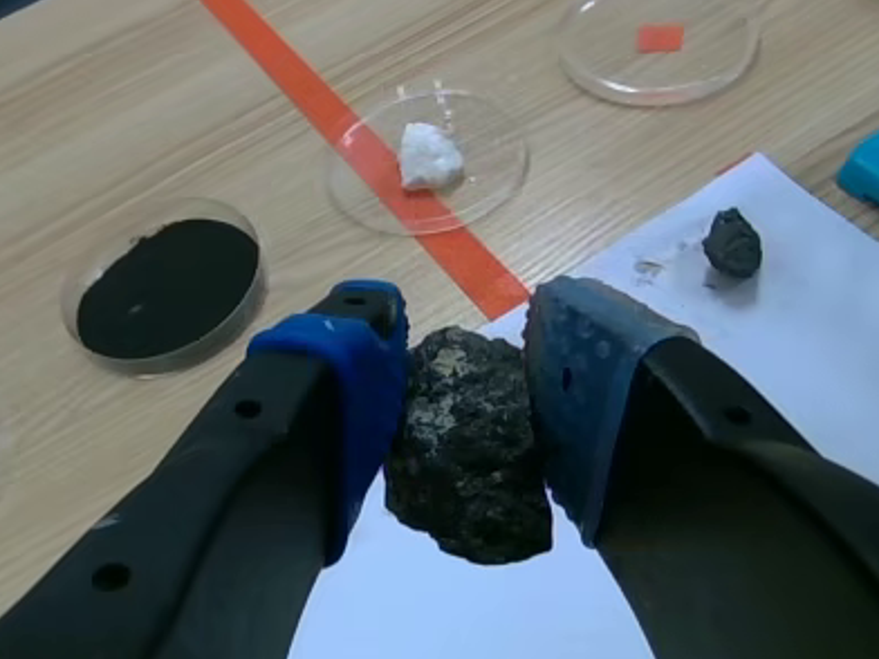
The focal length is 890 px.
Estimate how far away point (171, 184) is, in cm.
42.8
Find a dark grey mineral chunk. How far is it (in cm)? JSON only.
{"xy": [465, 467], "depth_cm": 13.4}
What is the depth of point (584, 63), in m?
0.420
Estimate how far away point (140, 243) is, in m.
0.404
